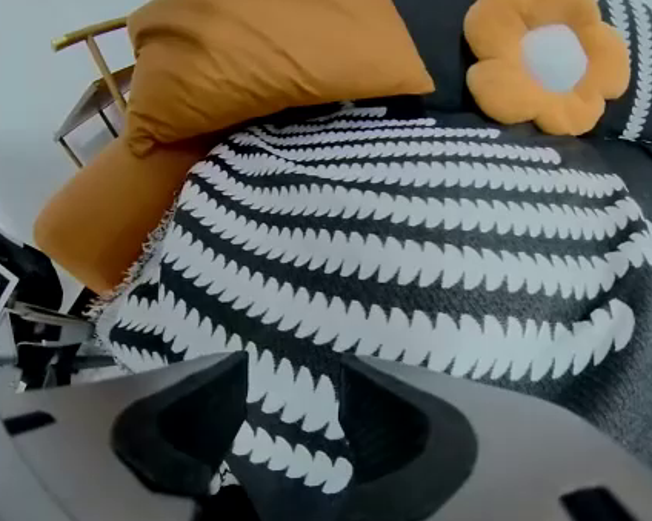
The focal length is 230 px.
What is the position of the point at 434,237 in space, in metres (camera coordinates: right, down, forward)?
(0.096, -0.019, 0.198)

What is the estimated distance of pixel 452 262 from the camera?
181mm

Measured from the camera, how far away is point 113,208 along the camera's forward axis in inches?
10.52

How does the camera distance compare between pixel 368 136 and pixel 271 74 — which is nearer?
pixel 271 74

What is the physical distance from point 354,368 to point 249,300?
0.463 ft

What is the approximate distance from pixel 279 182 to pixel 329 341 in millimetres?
212

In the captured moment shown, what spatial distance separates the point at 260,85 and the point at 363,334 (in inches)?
12.67

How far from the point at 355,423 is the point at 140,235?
0.41m

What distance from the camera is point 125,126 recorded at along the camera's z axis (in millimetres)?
253

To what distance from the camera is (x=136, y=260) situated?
316 millimetres

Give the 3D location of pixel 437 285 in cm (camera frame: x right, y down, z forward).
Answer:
(8.6, 1.9, 17.4)

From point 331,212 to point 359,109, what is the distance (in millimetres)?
329

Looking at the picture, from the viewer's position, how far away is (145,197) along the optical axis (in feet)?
1.02

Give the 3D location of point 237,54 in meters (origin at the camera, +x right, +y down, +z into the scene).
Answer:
(-0.110, -0.274, 0.226)

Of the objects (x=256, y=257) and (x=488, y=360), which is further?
(x=256, y=257)

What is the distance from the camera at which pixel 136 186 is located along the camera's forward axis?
0.957 ft

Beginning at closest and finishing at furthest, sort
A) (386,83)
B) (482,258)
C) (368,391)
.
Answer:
(368,391), (482,258), (386,83)

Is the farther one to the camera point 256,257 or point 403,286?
point 256,257

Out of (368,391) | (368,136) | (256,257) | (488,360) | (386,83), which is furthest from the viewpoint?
(368,136)

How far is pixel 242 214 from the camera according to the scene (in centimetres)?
26.9

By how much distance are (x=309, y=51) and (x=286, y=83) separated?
5.4 centimetres

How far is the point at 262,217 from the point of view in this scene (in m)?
0.26

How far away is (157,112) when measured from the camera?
246mm
